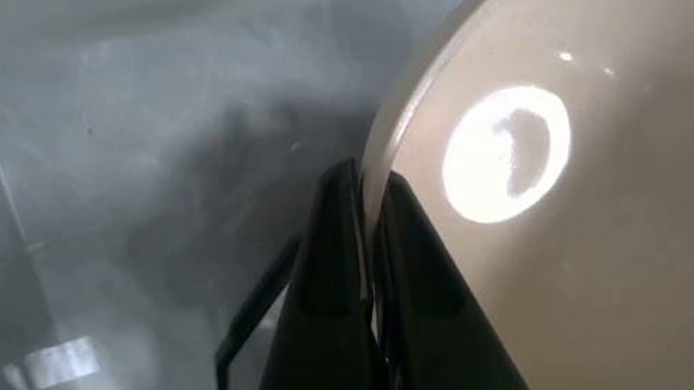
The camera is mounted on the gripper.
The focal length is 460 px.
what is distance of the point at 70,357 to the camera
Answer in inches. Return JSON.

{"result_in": 25.0}

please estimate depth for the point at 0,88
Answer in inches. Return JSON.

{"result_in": 21.6}

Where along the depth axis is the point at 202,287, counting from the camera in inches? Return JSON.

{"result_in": 26.2}

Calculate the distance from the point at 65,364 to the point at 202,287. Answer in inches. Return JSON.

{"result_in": 8.6}

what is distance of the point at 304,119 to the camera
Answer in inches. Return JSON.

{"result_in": 25.7}

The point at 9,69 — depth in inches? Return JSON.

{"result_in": 21.5}

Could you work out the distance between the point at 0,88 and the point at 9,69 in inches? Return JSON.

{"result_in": 1.1}

